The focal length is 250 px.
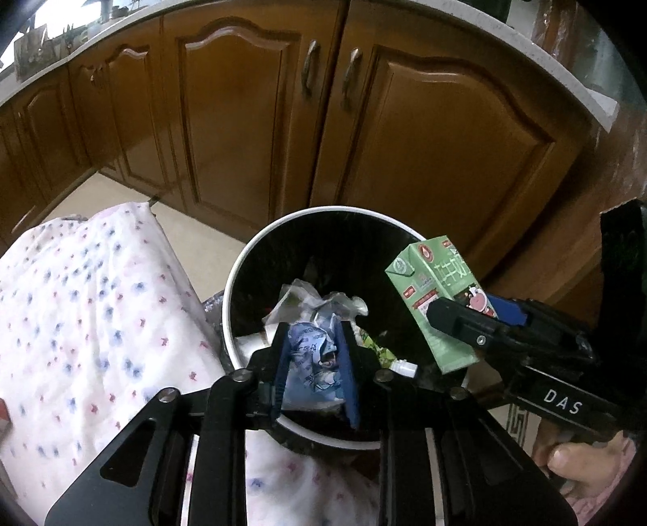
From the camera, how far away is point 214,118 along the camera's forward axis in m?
0.485

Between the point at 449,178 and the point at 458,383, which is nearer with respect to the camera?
the point at 458,383

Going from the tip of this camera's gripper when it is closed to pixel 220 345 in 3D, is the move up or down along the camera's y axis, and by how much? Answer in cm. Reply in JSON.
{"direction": "down", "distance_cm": 2.8}

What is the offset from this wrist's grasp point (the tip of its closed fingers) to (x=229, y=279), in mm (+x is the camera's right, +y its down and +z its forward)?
(-56, -26, 35)

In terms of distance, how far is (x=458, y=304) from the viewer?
0.119 metres

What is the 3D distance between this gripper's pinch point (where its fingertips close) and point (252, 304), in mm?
78

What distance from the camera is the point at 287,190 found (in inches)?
22.18

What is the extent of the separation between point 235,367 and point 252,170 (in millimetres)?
529

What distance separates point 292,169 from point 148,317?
0.439 meters

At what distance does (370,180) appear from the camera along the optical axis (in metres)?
0.462

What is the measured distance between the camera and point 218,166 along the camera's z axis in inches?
23.50

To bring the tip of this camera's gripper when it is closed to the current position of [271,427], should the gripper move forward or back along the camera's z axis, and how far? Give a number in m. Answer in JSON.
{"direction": "back", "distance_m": 0.064}

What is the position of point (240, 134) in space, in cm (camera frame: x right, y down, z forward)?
(-16.0, -29.7, 49.5)

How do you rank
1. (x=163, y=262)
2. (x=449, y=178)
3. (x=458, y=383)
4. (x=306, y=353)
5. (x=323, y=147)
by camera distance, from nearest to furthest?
(x=306, y=353) < (x=458, y=383) < (x=163, y=262) < (x=449, y=178) < (x=323, y=147)

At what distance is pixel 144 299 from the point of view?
169 millimetres

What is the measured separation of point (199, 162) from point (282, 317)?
2.133ft

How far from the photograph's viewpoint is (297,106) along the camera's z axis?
1.296ft

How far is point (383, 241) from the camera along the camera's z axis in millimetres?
245

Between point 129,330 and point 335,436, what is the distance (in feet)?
0.547

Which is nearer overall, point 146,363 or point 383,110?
point 146,363

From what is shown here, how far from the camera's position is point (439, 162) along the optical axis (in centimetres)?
36.9

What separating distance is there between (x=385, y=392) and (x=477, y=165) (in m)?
0.428

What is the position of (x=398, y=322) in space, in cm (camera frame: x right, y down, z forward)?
(10.4, 6.7, 28.1)

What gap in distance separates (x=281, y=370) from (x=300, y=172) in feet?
1.591

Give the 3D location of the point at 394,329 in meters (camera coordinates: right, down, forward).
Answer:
(0.102, 0.077, 0.288)

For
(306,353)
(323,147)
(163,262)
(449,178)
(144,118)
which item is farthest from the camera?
(144,118)
